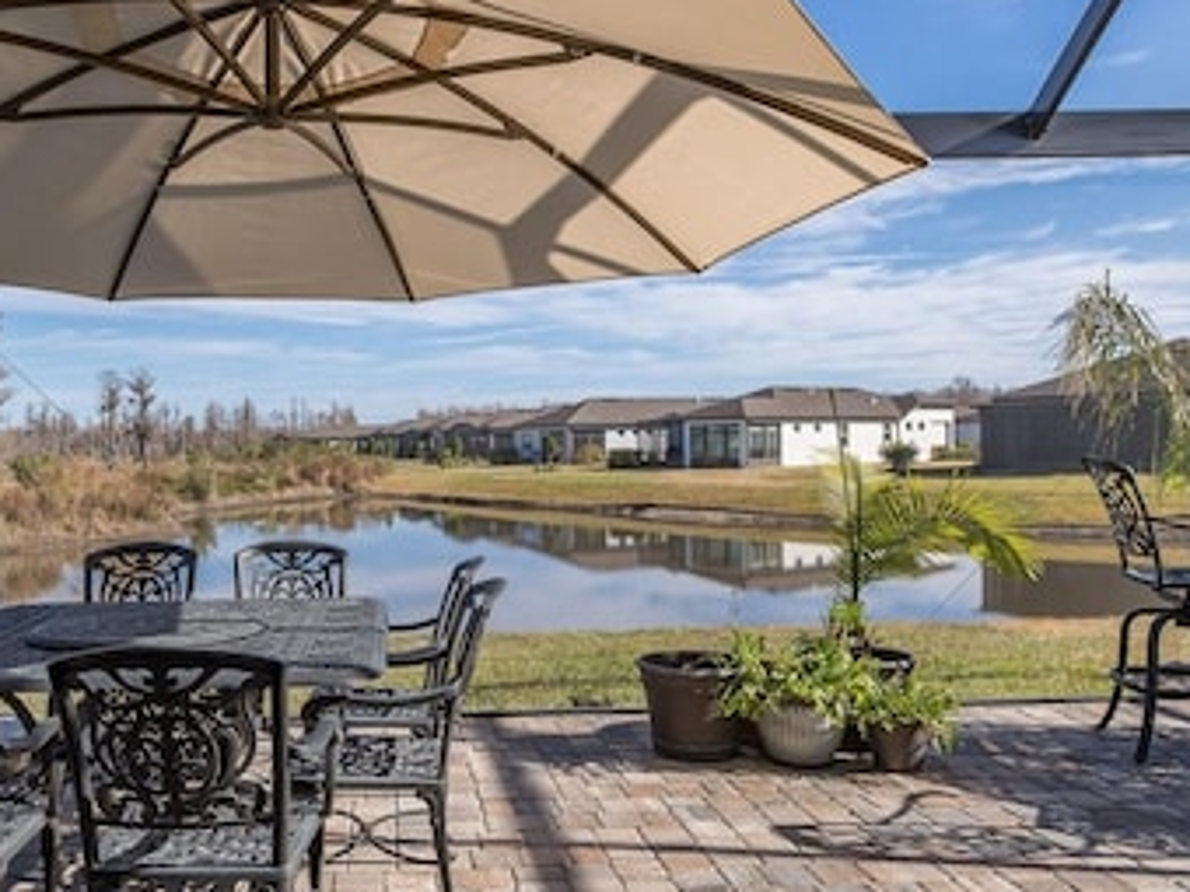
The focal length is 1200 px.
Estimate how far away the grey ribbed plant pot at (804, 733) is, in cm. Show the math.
Opposite edges: (754, 730), (845, 730)
Real size ≈ 35.8 cm
Apparent size = 845 - 754 = 91 px
Distance from the camera = focal length × real size / apparent size = 1200 × 35.8 / 91 = 472.1 cm
